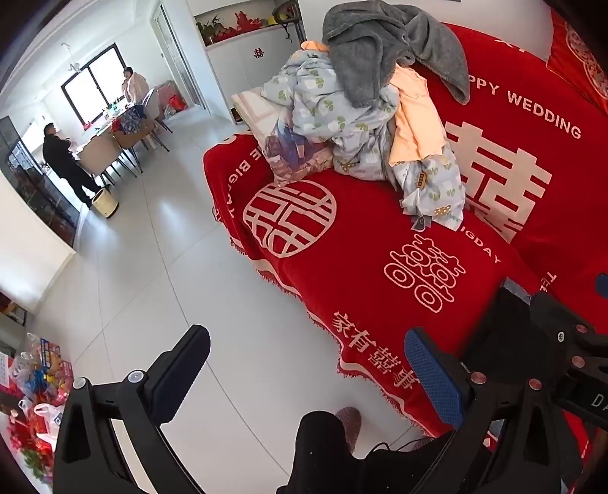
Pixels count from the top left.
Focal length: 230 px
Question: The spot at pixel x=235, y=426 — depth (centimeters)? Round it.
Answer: 74 centimeters

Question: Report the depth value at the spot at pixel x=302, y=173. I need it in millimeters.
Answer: 712 millimeters

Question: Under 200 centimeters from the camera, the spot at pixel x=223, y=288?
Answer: Yes

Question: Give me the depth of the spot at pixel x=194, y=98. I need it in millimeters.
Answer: 3178 millimeters

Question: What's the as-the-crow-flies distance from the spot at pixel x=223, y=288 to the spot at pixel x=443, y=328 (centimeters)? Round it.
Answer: 98 centimeters

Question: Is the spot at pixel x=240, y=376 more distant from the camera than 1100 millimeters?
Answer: No

